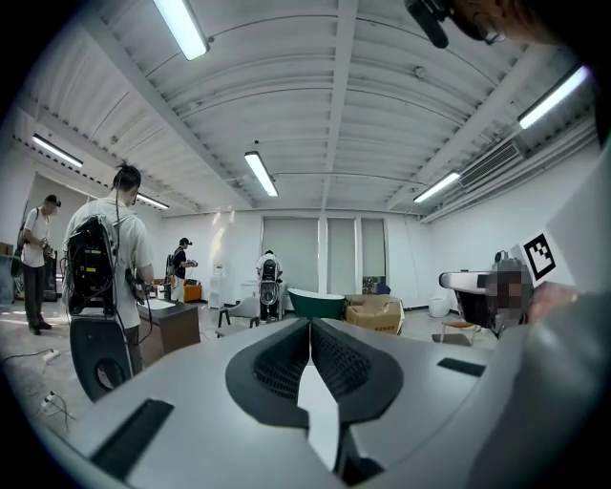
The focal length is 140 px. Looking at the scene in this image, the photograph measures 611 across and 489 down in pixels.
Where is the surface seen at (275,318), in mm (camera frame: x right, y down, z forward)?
(-687, 1524, 2816)

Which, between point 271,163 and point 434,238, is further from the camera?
point 434,238

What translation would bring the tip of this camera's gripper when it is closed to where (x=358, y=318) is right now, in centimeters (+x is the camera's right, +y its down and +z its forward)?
(76.0, 105.4, 189.9)

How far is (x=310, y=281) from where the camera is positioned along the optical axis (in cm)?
360.5

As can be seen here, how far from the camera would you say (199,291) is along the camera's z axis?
11.094ft

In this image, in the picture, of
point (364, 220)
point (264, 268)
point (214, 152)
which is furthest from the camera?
point (364, 220)

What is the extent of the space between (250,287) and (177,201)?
2972 millimetres

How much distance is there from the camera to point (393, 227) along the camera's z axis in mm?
3668

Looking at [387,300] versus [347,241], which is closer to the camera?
[387,300]

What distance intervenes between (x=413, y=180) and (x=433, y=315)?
9.984 feet

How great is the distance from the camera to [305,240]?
12.421 feet

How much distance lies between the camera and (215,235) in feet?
12.198

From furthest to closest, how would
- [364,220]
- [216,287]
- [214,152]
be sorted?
1. [364,220]
2. [216,287]
3. [214,152]

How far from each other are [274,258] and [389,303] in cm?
217.6

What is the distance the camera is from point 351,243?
3.785 metres

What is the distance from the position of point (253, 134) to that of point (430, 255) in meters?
4.993

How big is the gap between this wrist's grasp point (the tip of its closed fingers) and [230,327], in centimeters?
186.6

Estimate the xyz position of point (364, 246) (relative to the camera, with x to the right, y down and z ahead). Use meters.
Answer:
(1.518, 0.020, 3.766)

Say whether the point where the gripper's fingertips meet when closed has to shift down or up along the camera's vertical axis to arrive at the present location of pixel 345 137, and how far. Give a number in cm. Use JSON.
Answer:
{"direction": "up", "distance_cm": 153.4}

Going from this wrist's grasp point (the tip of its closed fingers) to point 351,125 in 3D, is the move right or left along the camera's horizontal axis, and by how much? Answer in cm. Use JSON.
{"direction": "right", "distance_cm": 53.7}

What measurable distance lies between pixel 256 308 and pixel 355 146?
2571 millimetres

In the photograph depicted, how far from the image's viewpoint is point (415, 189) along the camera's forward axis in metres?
2.169

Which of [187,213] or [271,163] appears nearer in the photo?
[271,163]

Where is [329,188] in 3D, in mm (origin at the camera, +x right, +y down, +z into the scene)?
(477, -1266, 3032)

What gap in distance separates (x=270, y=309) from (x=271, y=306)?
0.302 ft

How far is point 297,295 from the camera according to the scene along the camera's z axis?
2.814 m

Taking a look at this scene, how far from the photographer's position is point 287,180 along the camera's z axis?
2726 millimetres
